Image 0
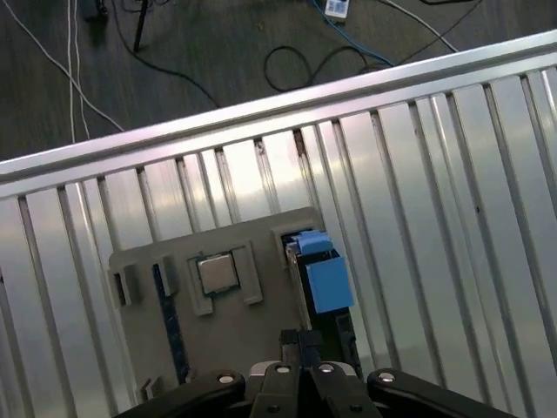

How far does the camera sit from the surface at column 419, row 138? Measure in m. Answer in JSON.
{"value_m": 0.352}
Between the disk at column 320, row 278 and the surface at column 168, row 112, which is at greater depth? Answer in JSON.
{"value": "surface at column 168, row 112"}
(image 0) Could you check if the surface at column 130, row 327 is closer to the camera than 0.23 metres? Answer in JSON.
{"value": false}
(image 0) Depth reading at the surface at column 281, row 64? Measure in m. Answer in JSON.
{"value_m": 1.192}
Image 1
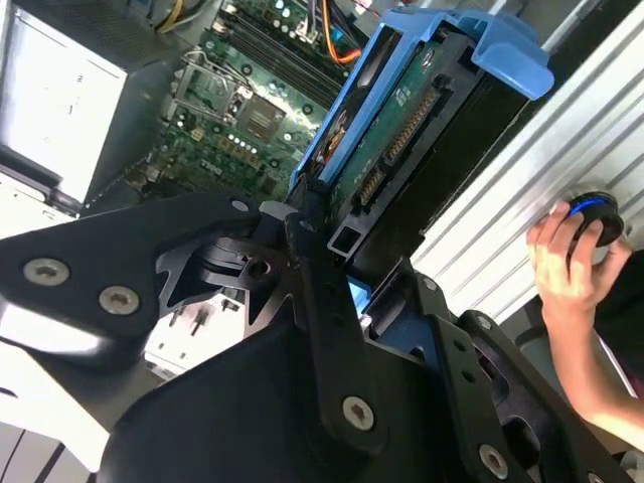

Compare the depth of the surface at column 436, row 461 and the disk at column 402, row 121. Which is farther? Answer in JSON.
{"value": "disk at column 402, row 121"}
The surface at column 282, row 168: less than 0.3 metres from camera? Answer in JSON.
{"value": false}
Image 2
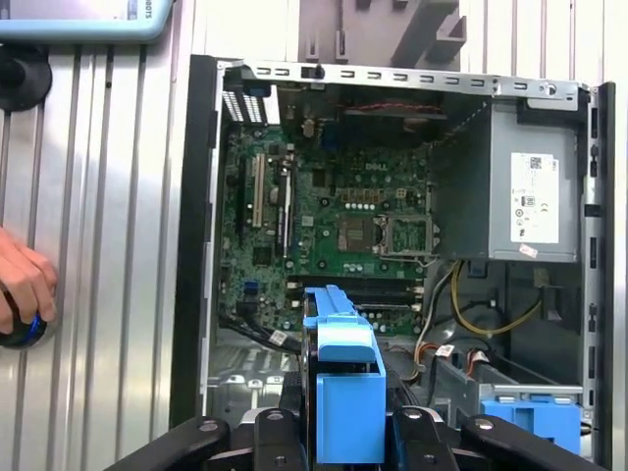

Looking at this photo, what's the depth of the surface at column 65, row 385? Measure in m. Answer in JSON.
{"value_m": 0.463}
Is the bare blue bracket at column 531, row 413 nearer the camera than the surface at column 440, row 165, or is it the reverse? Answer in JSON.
{"value": "bare blue bracket at column 531, row 413"}
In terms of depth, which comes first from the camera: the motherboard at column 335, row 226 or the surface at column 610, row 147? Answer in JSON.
{"value": "surface at column 610, row 147"}
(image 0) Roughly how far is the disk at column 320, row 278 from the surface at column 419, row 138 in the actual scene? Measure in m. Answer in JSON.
{"value_m": 0.237}
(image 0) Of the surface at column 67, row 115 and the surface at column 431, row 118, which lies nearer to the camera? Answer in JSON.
{"value": "surface at column 431, row 118"}
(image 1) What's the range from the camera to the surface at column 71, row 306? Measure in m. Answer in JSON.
{"value_m": 0.062}
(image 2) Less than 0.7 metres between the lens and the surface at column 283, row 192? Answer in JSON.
{"value": true}
